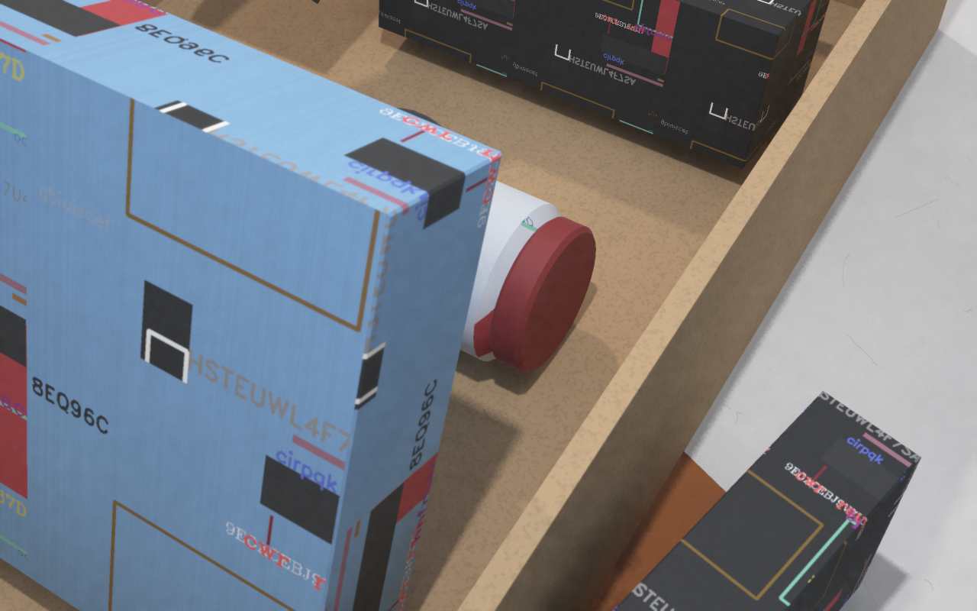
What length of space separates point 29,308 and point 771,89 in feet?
1.13

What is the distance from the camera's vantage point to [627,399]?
38.4 centimetres

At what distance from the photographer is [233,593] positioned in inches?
15.53

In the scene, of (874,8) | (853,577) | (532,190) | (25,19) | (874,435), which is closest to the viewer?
(25,19)

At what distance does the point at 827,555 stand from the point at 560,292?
174 mm

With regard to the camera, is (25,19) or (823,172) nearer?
(25,19)

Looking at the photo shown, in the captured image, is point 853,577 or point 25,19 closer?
point 25,19

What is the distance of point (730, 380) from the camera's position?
1.742 feet

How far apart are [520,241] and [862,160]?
0.22 m

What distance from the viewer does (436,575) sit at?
475 millimetres

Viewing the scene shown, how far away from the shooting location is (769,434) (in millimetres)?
513

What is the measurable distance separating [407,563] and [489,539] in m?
0.07

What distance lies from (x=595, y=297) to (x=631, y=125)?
0.323 ft

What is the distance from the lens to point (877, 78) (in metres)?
0.55

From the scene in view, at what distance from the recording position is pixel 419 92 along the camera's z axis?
647 mm

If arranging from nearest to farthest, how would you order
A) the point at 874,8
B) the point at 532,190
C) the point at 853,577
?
1. the point at 853,577
2. the point at 874,8
3. the point at 532,190

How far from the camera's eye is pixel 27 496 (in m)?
0.43

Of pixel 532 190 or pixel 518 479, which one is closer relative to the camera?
pixel 518 479

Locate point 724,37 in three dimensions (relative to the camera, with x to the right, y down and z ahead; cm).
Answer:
(10.7, -12.1, 54.9)

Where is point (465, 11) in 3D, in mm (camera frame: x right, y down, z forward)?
(-11, -149, 619)

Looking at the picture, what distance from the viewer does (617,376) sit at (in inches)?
15.32

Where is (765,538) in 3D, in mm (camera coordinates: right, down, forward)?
(86, 72, 377)
